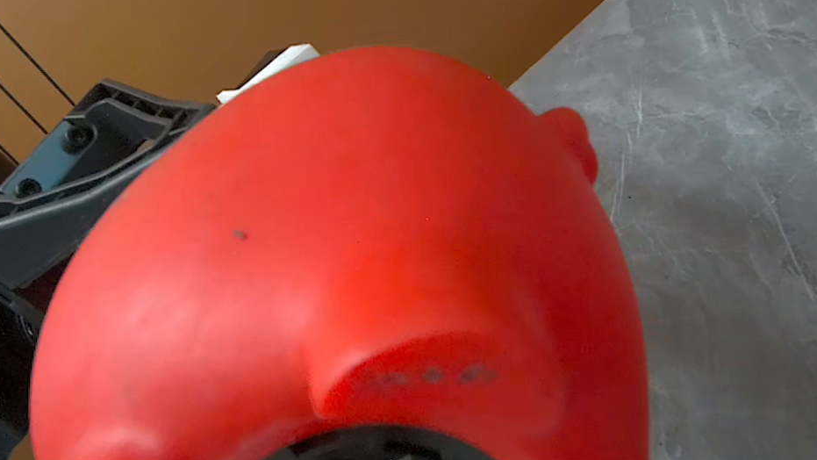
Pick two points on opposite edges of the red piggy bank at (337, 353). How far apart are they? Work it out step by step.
Actual size ~ 9.2 cm
Endpoints: (38, 348), (645, 359)
Size in pixels = sqrt((645 - 38)**2 + (359 - 348)**2) = 607 px
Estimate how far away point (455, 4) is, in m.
0.64
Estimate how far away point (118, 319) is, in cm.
8.0
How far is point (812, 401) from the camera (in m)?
0.25
